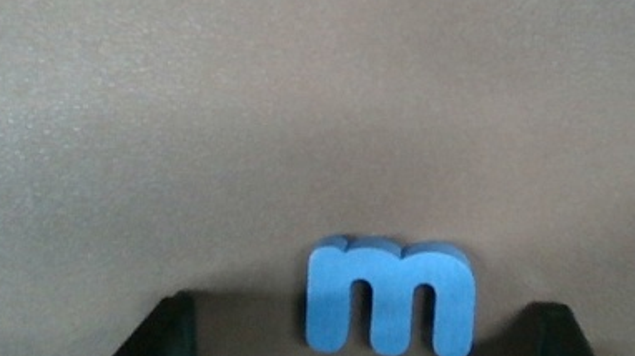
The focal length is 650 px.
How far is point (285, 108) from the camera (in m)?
0.144
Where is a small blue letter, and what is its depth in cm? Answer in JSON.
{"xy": [388, 300], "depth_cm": 13.9}
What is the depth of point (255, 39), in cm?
14.3
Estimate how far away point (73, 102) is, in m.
0.144
